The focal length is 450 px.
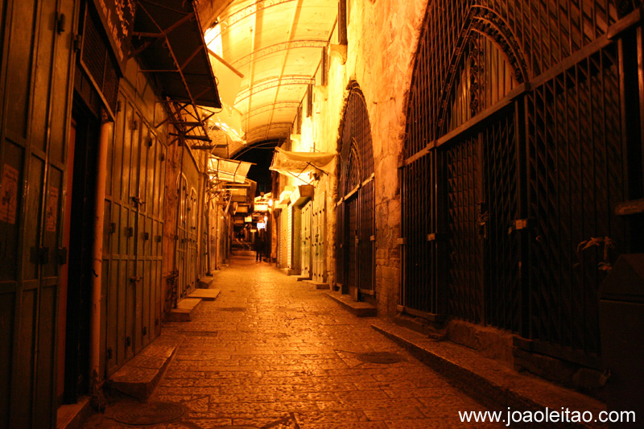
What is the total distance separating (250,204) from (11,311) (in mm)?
27334

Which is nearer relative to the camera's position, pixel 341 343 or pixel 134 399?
pixel 134 399

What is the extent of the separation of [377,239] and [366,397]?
4.76 meters

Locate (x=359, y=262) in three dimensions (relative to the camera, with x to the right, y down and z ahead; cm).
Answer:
(86, 111, 1027)

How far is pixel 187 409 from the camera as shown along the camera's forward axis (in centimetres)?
380

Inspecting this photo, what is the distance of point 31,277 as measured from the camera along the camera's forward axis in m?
2.35

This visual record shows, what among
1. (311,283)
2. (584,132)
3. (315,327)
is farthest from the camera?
(311,283)

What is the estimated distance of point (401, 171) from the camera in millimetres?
7578

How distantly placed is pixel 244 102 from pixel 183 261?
11238 mm

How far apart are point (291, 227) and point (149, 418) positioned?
19.2 m

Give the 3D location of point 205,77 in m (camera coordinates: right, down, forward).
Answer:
(-1.54, -1.81, 5.93)

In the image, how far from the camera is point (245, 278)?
59.0 ft

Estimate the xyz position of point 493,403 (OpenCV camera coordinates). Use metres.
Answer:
(1.43, 1.59, 3.75)

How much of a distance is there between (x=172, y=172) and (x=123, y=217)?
10.8 ft

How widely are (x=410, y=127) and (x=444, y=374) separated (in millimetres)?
4086

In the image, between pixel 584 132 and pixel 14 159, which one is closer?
pixel 14 159

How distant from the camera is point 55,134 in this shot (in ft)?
8.65

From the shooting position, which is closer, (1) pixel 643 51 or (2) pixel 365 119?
(1) pixel 643 51

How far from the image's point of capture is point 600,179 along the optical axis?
3.34 meters

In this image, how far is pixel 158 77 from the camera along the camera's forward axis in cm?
593

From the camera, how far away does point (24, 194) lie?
2193 millimetres

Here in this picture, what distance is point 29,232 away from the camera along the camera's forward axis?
2.30 m

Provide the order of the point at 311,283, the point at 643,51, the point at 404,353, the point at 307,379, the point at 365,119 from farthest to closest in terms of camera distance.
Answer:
the point at 311,283 > the point at 365,119 > the point at 404,353 > the point at 307,379 > the point at 643,51
